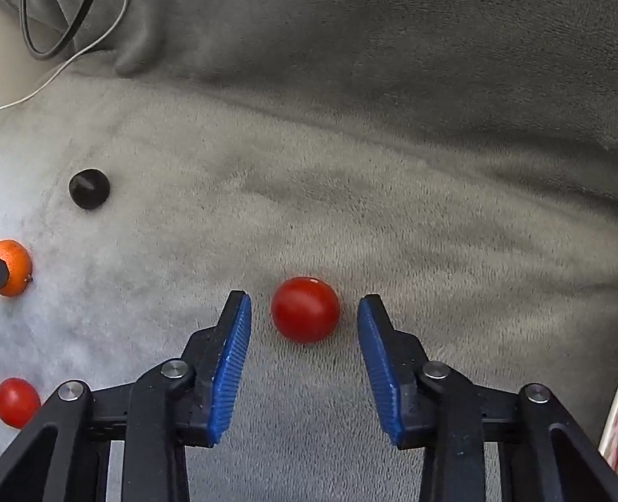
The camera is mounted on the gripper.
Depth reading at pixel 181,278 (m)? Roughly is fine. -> 0.15
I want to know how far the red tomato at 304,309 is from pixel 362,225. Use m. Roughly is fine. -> 0.04
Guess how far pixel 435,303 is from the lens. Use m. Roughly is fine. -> 0.13
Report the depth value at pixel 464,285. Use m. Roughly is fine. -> 0.13
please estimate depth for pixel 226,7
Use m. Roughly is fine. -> 0.15
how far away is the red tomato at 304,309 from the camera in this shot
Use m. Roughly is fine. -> 0.12
